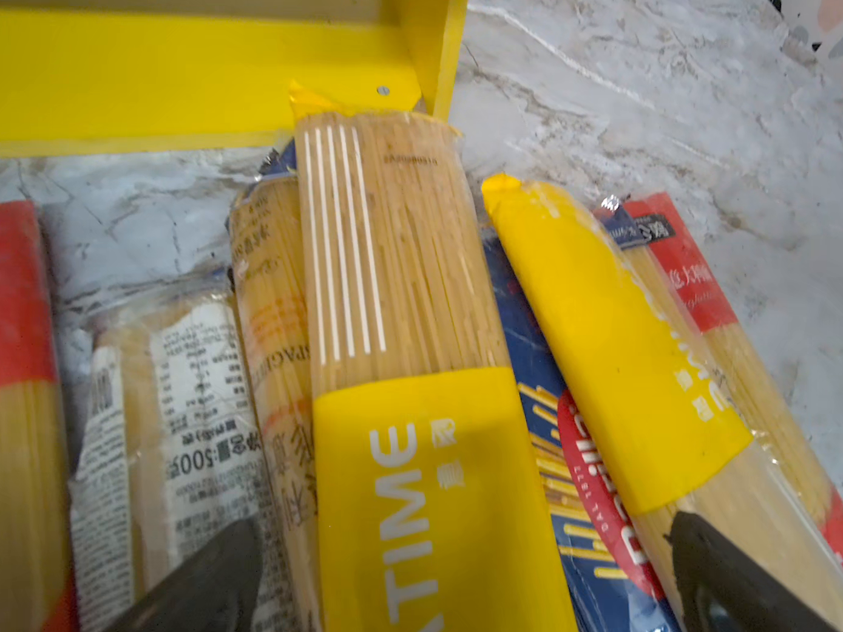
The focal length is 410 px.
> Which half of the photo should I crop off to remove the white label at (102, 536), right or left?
left
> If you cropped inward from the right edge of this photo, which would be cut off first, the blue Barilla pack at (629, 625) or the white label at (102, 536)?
the blue Barilla pack
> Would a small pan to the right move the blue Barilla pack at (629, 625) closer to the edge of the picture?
no
